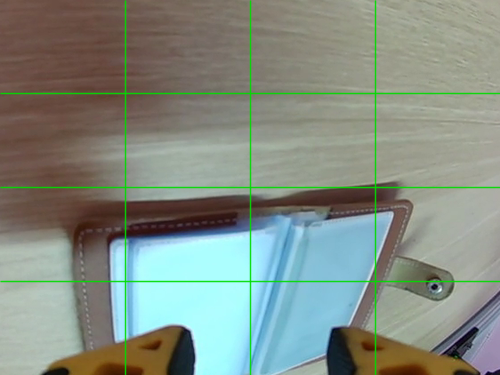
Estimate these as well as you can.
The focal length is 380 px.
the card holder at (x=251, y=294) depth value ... 0.14 m
